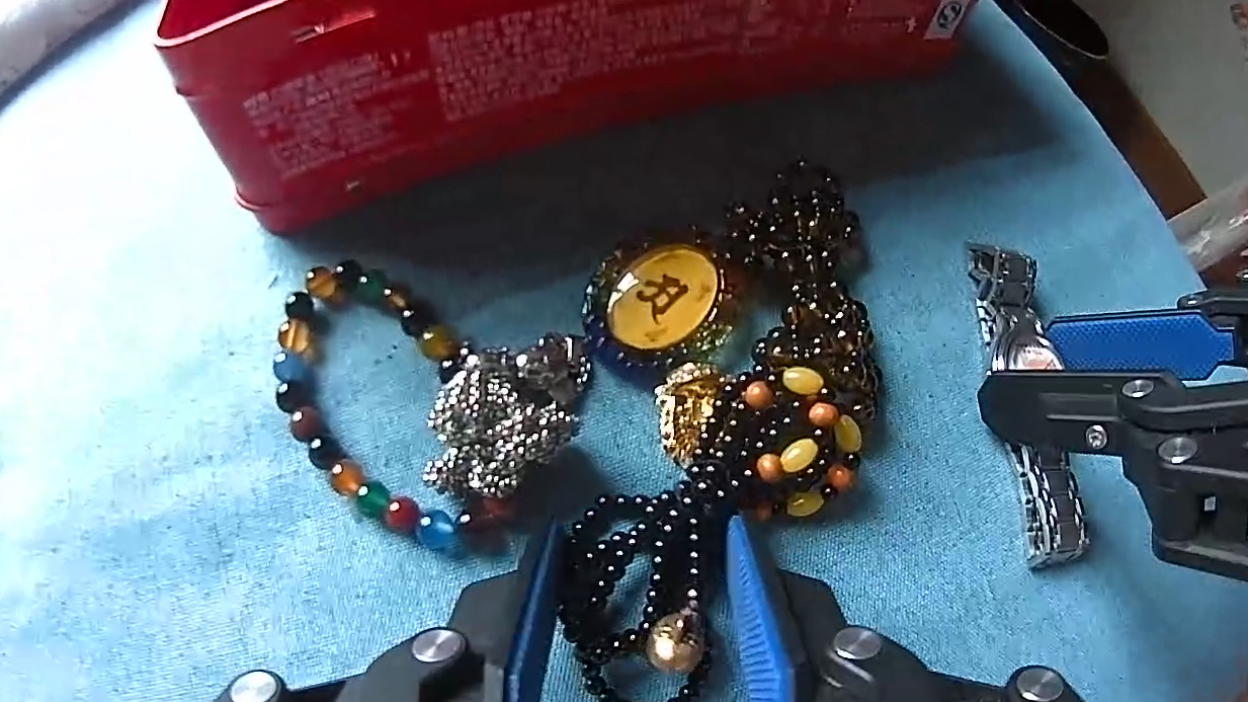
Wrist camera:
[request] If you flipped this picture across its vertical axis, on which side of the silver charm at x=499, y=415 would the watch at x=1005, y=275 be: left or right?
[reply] left
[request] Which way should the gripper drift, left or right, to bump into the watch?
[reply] right
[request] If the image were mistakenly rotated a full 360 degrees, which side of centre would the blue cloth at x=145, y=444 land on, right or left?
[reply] left
